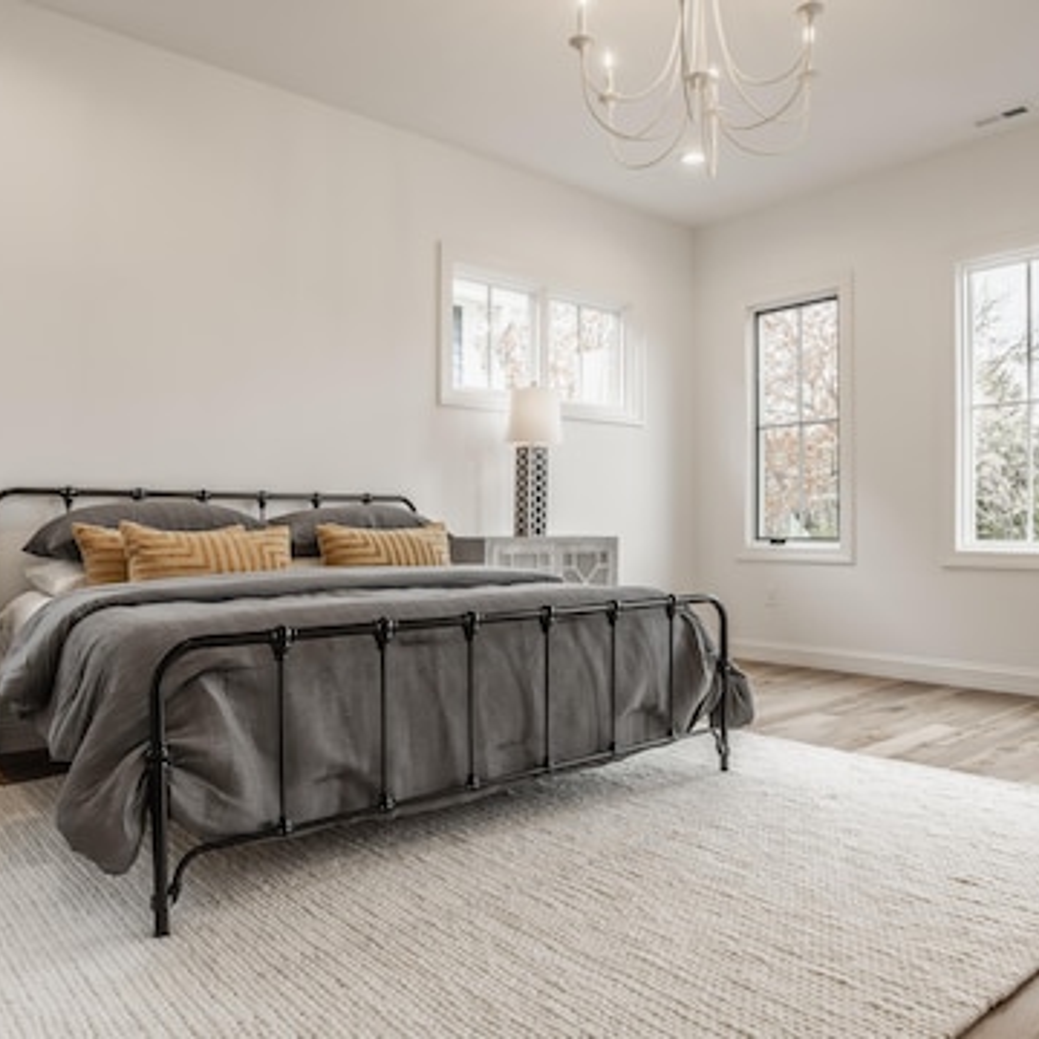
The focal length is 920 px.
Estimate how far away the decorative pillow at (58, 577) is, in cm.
315.0
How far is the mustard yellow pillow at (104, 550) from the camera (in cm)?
309.6
